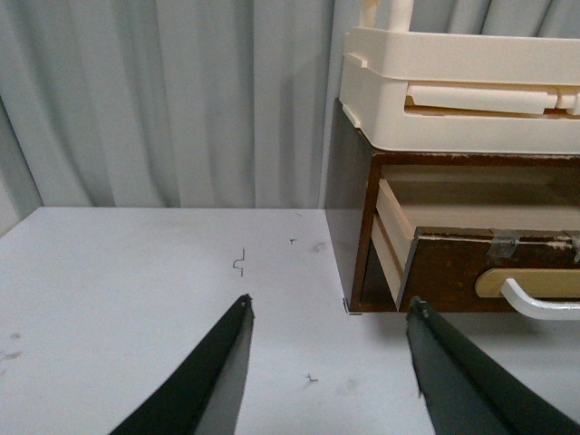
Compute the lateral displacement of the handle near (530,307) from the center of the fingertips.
right 16.1 centimeters
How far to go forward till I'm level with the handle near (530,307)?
~11.1 centimeters
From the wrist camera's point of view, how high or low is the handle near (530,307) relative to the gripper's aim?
down 10.9 centimeters
